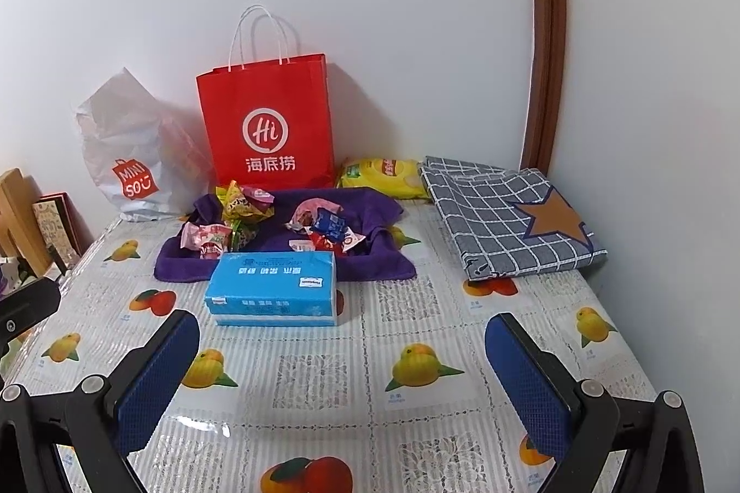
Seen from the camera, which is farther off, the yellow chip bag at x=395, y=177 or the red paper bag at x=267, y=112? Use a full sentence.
Comparing how far the yellow chip bag at x=395, y=177 and the red paper bag at x=267, y=112 are from the camera, the farther is the yellow chip bag.
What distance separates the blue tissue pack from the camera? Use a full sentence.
The distance from the camera to the blue tissue pack is 38.0 centimetres.
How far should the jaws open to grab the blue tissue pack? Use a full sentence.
The physical width of the blue tissue pack comes out to 9.3 centimetres.
